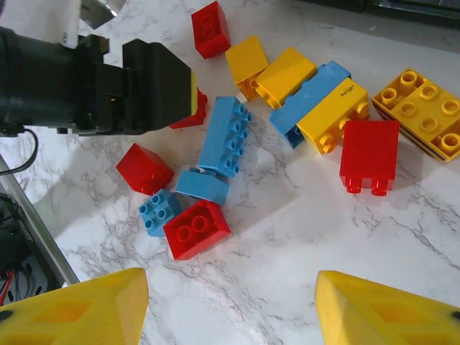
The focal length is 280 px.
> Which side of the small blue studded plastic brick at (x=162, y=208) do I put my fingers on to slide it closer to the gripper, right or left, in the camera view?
Left
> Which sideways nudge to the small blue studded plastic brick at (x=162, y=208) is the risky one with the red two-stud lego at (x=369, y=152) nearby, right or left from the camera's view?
Right
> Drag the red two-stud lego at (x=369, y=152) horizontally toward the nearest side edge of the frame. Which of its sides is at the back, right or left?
Left
